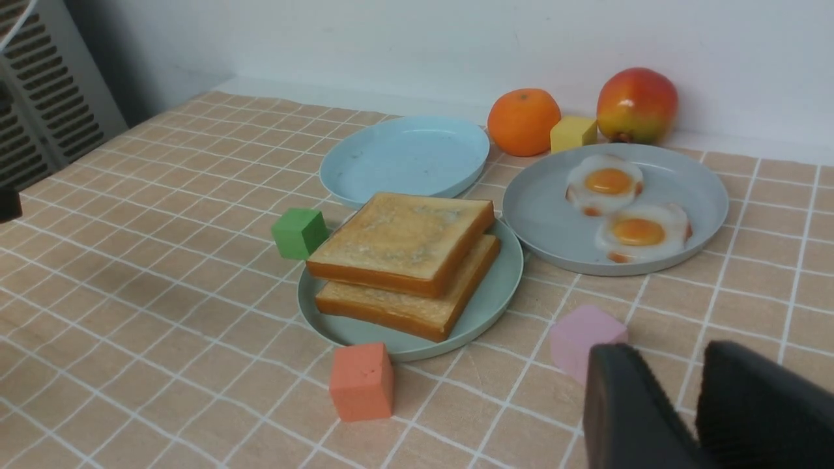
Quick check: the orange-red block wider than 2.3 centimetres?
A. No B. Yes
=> B
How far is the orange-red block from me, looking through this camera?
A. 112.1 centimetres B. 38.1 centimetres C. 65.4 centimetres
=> B
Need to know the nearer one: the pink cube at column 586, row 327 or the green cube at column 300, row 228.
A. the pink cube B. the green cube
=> A
